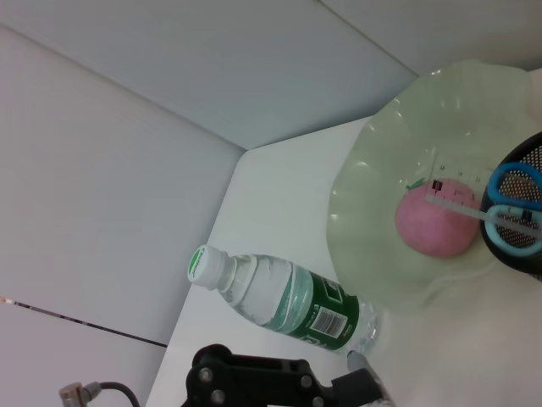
What is the depth value of the pink peach? I need it in cm. approximately 39.0 centimeters
From this photo, how wide is the bottle? I need it in cm. approximately 5.7 centimeters
Which of the pen holder or the bottle is the shorter distance from the camera? the pen holder
Checking: how far is the pale green fruit plate from my camera right now? I need it in cm. approximately 49.8 centimeters
